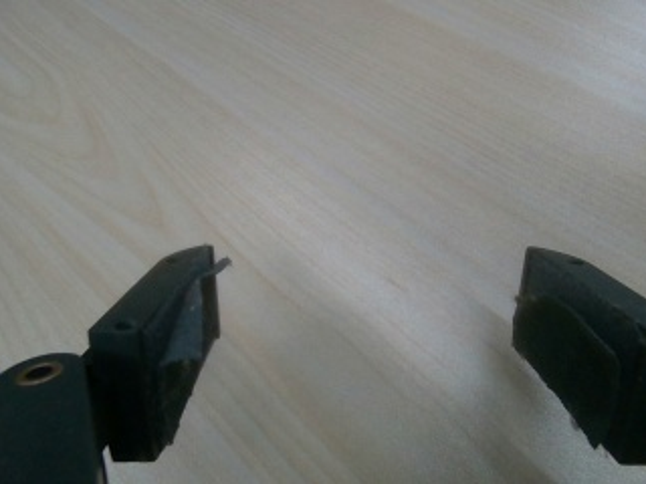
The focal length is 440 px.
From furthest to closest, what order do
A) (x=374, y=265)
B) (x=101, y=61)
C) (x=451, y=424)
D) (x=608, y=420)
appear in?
(x=101, y=61)
(x=374, y=265)
(x=451, y=424)
(x=608, y=420)

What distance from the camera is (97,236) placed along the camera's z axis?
0.493ft

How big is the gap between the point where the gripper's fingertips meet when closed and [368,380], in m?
0.031

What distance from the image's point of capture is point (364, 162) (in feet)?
0.489

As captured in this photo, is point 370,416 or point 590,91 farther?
point 590,91

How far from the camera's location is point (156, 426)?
0.066 m

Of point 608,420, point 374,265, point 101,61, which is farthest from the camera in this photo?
point 101,61

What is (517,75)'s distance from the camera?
0.514 ft

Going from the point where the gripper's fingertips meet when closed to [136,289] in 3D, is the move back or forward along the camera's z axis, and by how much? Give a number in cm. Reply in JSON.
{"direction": "back", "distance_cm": 3.7}

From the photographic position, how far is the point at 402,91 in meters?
0.160

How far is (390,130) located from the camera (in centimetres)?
15.3

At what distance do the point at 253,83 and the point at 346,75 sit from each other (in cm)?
3.7

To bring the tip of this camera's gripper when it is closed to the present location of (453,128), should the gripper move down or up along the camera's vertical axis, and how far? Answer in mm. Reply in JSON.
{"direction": "up", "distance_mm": 46}

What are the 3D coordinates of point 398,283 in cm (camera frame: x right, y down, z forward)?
(2.2, 1.2, 12.8)

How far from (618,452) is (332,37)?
0.545 ft

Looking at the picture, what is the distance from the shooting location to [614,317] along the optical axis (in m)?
0.069

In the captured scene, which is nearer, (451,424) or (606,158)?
(451,424)

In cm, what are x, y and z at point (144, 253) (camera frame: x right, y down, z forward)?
(-5.9, 0.4, 14.5)

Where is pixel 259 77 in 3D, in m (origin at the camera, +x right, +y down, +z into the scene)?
(-0.025, -0.065, 0.174)

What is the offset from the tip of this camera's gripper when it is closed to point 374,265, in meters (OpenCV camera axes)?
(0.006, 0.001, 0.020)

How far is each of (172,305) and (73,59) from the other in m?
0.176

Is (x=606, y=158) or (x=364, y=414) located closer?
(x=364, y=414)

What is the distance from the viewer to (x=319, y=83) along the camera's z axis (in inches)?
6.61

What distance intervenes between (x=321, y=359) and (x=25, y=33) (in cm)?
21.3

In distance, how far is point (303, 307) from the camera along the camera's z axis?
0.129 metres

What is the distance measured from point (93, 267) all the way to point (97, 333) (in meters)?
0.094

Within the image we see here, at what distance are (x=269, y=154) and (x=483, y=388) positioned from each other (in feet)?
0.332
